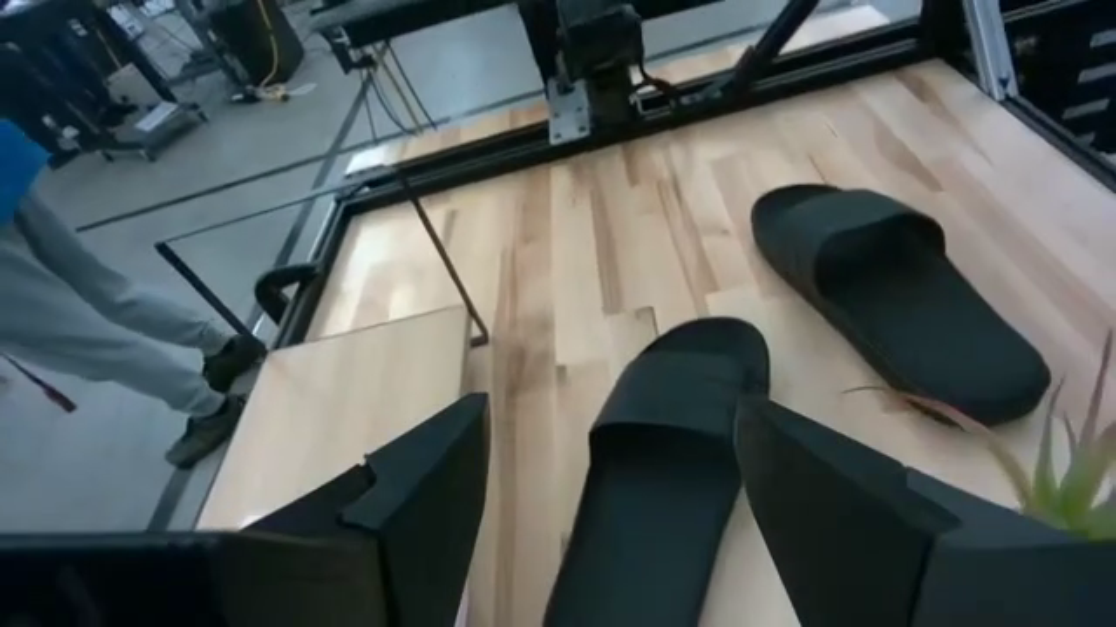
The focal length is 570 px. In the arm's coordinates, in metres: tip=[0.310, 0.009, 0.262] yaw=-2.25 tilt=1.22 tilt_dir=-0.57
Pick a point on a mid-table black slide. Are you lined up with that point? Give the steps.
Mid-table black slide: pixel (672, 434)
Going straight down, the gripper lands: below the image
Offset right in the image ≈ 0.000 m
Offset up in the image ≈ 0.144 m
Image right, in the arm's axes = (cos(yaw), sin(yaw)) = (cos(-2.25), sin(-2.25)) = (-0.628, -0.778)
Image up, in the arm's axes = (-sin(yaw), cos(yaw)) = (0.778, -0.628)
Move = offset right × image right + offset up × image up = 0.000 × (-0.628, -0.778) + 0.144 × (0.778, -0.628) = (0.112, -0.090) m
New position = tip + move = (0.310, 0.009) + (0.112, -0.090) = (0.422, -0.081) m
Distance to move = √(0.112² + (-0.090)²) = 0.144 m
Lined up (within 0.02 m)? 0.144 ≥ 0.02, so no
